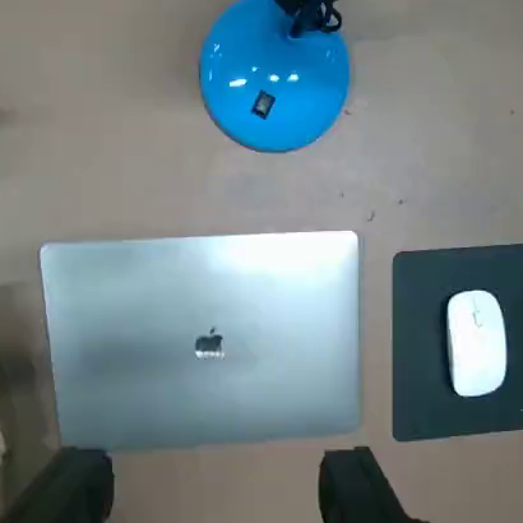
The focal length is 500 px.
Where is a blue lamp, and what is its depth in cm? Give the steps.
Position in the image: (274, 61)
Edge pixels: (200, 72), (348, 72)
Size in the image = 348 - 200 = 148 px
Physical size: about 13.7 cm
Depth = focal length * physical size / size in the image = 500 * 13.7 / 148 = 46.3 cm
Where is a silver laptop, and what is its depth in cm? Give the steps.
Position in the image: (195, 339)
Edge pixels: (51, 348), (358, 334)
Size in the image = sqrt((358 - 51)^2 + (348 - 334)^2) = 307 px
Physical size: about 30.5 cm
Depth = focal length * physical size / size in the image = 500 * 30.5 / 307 = 49.7 cm
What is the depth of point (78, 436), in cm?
49.6
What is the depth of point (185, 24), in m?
0.44
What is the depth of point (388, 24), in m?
0.46
